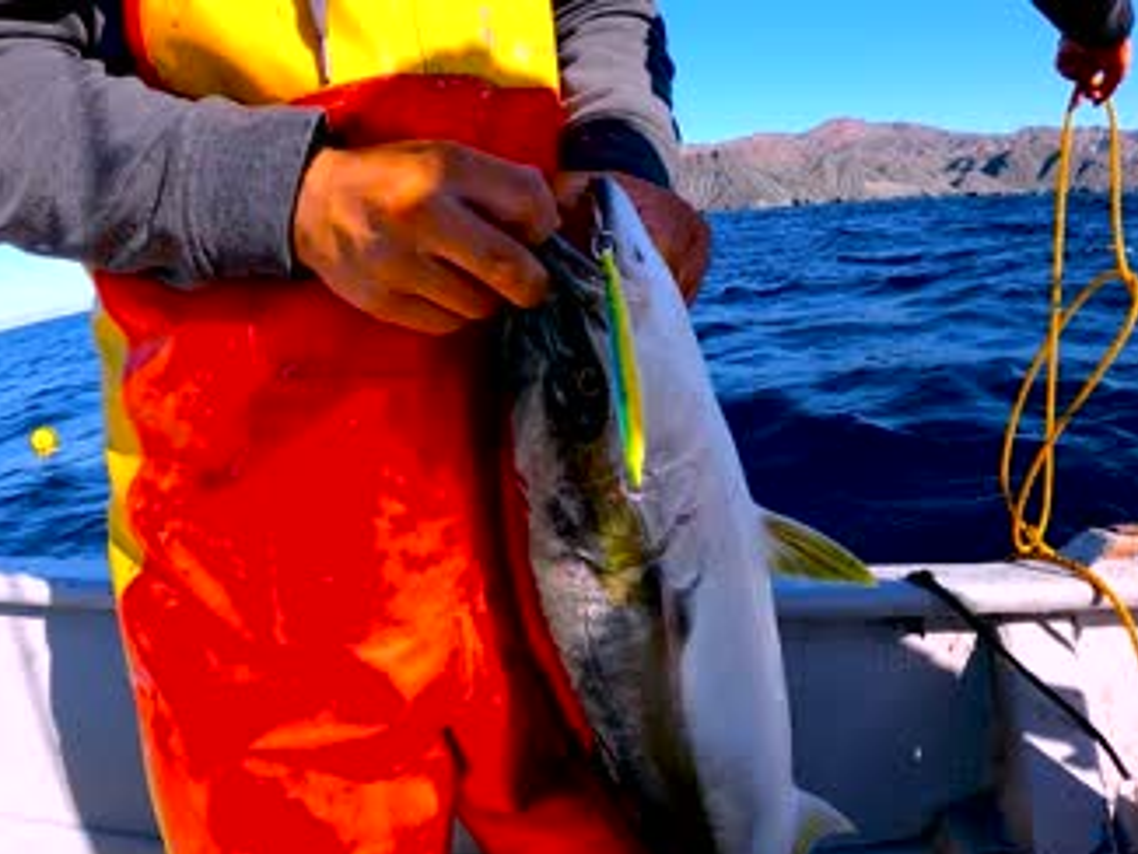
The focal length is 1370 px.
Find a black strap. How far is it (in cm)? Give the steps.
Position in the image: (1010, 659)
Edges: (912, 572), (1132, 778)
Size in pixels = √((1132 - 912)² + (778 - 572)²) = 301 px
True size ≈ 27.0 cm
Depth = focal length × true size / size in pixels = 1370 × 27.0 / 301 = 122.9 cm
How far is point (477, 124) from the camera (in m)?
0.894
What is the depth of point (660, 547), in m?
0.917
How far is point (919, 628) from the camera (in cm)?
125.6
